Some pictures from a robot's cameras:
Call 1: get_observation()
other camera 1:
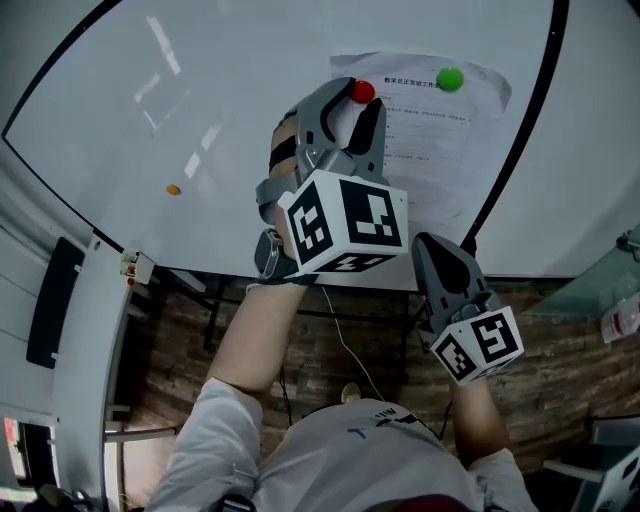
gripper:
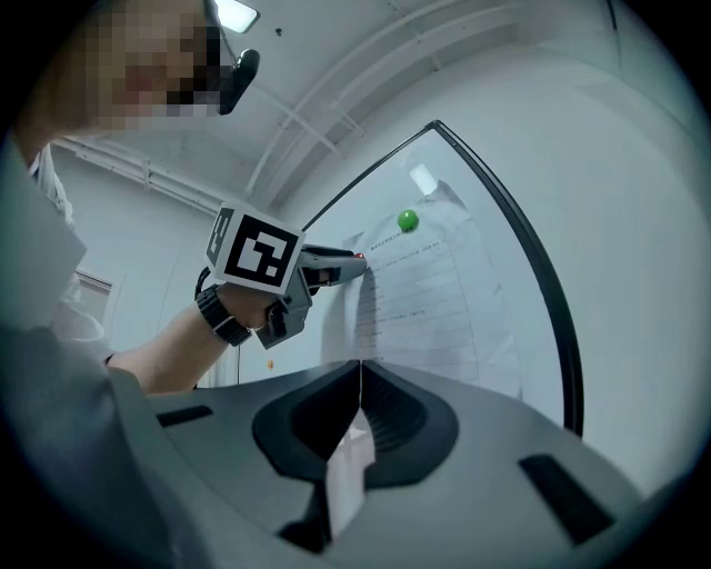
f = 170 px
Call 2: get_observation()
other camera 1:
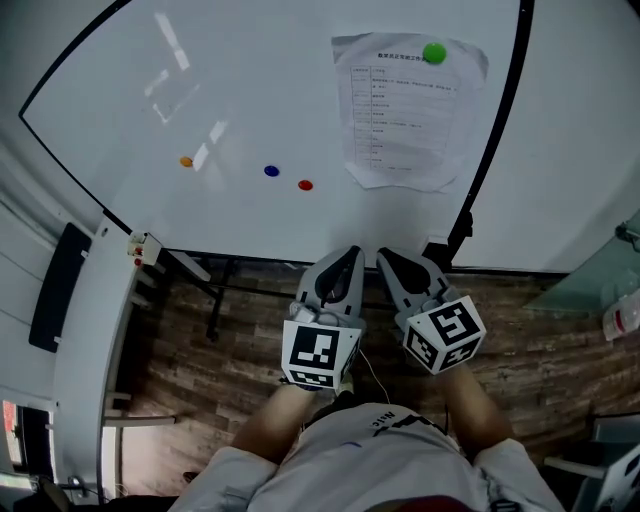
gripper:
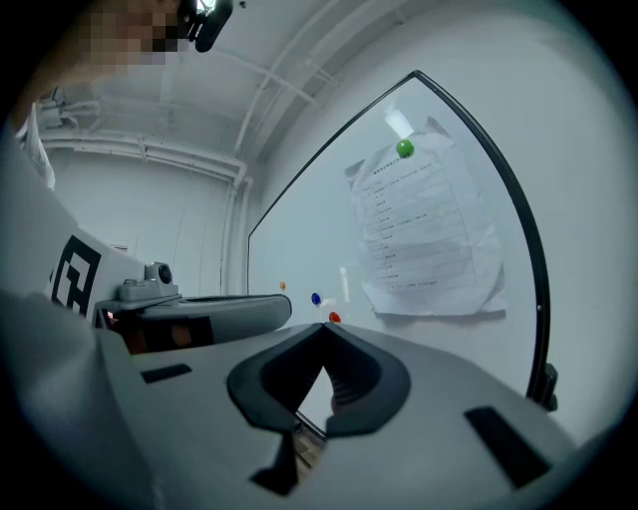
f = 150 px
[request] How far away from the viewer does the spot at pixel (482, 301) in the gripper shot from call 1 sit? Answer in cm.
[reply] 14.1 cm
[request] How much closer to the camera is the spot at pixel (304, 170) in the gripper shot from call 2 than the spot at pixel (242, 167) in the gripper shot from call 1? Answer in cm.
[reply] 131.6 cm
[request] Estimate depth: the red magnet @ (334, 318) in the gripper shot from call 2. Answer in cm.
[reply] 31.6 cm
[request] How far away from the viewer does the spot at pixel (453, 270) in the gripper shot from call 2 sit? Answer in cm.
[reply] 15.8 cm
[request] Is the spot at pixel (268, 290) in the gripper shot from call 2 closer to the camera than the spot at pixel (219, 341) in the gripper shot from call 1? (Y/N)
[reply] N
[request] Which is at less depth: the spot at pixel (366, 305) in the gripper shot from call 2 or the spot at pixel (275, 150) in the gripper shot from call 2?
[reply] the spot at pixel (366, 305) in the gripper shot from call 2
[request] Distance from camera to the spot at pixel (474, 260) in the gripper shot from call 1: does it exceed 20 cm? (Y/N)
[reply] N
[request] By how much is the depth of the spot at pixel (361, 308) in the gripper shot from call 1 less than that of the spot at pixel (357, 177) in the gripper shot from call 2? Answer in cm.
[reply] 4.7 cm
